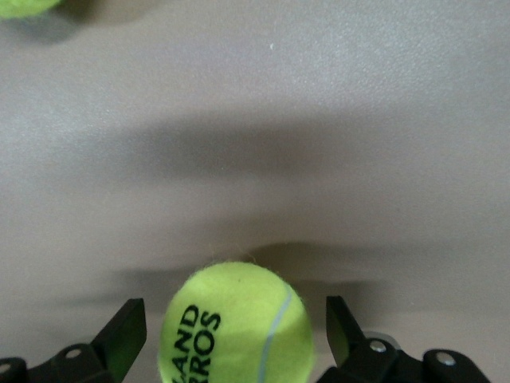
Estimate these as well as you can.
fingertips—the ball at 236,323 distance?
5.1 centimetres
